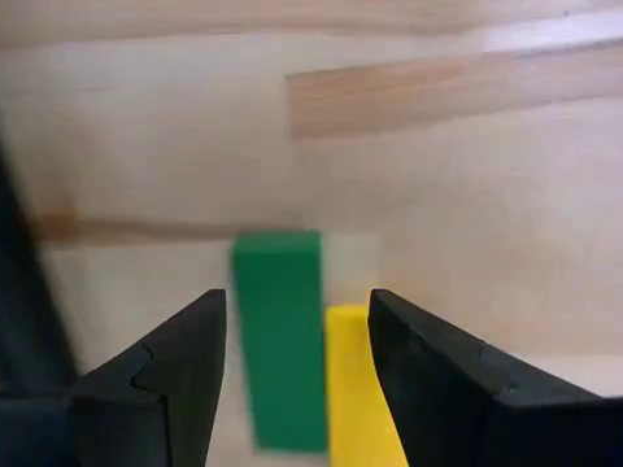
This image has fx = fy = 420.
### L/R offset to the green bar at (280,339) from the tips, in cm?
0.5 cm left.

### Along the tool's pointing axis, how far past the tip is the green bar at (280,339), in cm?
2.1 cm.

### Up-down offset from the TCP line to the green bar at (280,339), per the wrist camera, in cm?
2.2 cm down.

